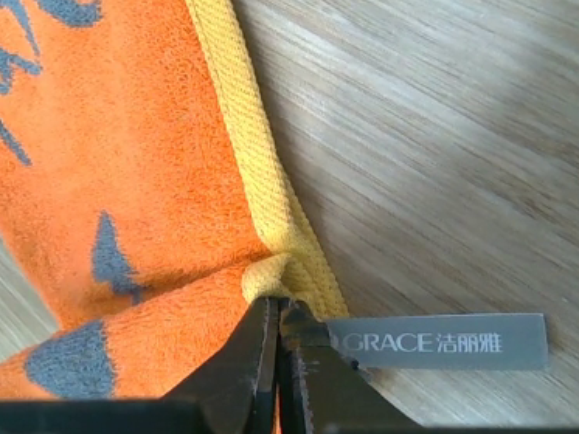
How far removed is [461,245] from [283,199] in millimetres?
43

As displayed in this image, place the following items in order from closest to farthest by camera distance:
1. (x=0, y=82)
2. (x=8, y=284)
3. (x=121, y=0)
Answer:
(x=121, y=0) < (x=0, y=82) < (x=8, y=284)

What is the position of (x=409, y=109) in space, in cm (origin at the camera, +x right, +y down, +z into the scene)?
(2.5, -2.2, 12.6)

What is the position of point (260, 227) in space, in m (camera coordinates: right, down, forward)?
(-0.007, 0.003, 0.149)

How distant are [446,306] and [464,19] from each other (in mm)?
60

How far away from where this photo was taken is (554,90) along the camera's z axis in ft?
0.35

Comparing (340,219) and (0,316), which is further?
(0,316)

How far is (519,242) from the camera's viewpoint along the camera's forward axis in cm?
11.9

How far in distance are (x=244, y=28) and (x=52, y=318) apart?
0.593ft

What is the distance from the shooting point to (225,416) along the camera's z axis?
7.5 cm

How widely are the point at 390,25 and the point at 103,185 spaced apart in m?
0.10

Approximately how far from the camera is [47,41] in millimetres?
177

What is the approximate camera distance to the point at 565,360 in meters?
0.12

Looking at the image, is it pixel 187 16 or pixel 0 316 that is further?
pixel 0 316

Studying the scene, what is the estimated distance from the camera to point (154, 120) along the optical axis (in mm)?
160

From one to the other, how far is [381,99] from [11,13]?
12.2 centimetres

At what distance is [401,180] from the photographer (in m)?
0.13

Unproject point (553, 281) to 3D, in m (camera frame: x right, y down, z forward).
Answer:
(0.051, 0.013, 0.117)

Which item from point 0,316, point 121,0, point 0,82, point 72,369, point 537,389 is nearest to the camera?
point 537,389

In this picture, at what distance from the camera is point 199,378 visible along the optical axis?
9.1 centimetres

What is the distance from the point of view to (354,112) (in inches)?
5.29

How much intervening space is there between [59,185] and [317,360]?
0.434 ft

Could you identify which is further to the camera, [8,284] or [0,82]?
[8,284]
